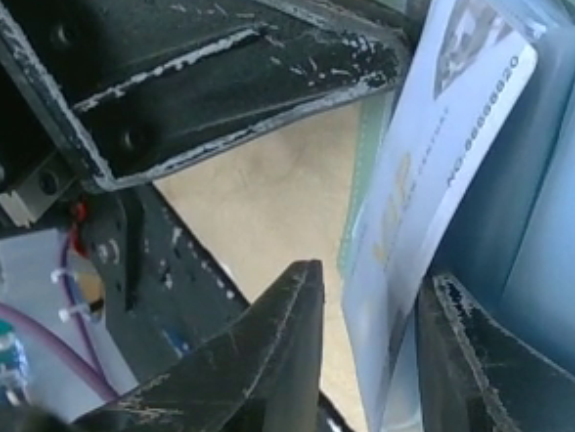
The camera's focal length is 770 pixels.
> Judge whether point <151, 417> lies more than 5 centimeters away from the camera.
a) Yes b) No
a)
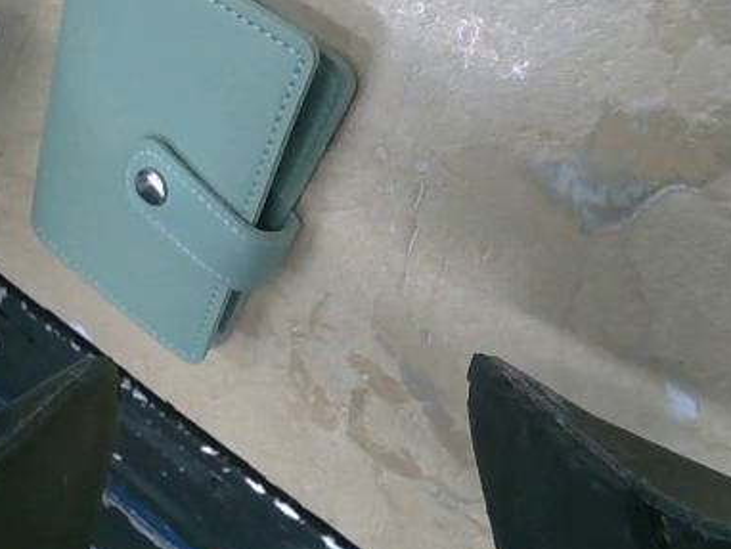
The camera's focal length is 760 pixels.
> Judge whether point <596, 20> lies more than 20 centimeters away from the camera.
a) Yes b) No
b)
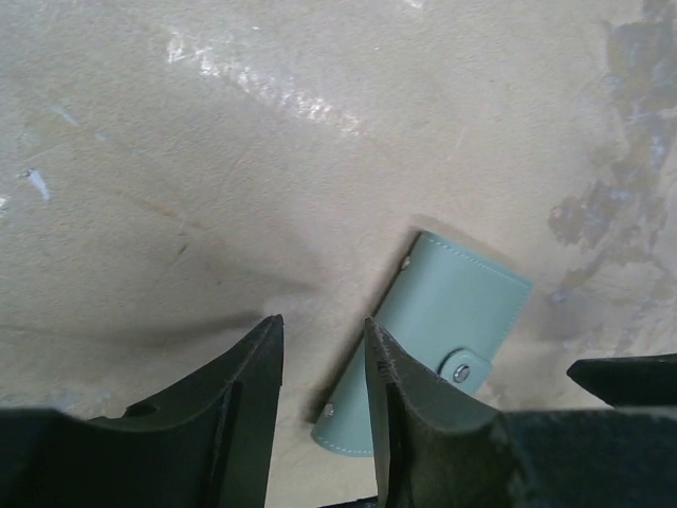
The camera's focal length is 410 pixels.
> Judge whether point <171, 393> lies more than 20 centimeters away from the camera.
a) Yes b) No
b)
